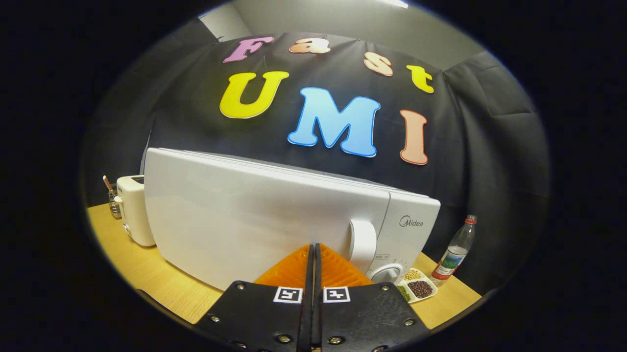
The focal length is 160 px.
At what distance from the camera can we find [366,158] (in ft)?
1.947

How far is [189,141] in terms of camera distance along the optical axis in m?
0.542

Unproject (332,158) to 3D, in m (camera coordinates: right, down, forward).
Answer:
(0.053, -0.101, 0.586)

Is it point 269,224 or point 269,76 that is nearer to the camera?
point 269,224

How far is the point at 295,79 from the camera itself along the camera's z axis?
58.2cm

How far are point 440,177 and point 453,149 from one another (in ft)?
0.680

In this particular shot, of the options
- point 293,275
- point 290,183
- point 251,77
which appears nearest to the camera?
point 293,275

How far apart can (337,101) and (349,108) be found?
0.202ft

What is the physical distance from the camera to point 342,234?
0.452 ft

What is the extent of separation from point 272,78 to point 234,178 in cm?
72.5

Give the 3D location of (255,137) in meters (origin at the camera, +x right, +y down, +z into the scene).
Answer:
(-0.247, -0.203, 0.571)

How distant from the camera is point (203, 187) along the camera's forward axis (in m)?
0.130

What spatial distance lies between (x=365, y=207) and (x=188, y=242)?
21.4cm

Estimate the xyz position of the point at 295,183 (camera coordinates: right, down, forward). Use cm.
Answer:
(-1.9, 0.1, 13.2)

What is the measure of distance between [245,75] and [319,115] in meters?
0.485

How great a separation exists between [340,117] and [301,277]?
629 millimetres

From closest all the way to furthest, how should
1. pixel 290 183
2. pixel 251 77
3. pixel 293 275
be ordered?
pixel 293 275
pixel 290 183
pixel 251 77

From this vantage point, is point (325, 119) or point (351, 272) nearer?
point (351, 272)

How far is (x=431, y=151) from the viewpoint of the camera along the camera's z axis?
0.613 meters

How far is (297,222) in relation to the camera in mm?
135

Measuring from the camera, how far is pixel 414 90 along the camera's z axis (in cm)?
62.3

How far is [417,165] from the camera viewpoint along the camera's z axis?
23.90 inches

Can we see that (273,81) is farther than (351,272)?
Yes
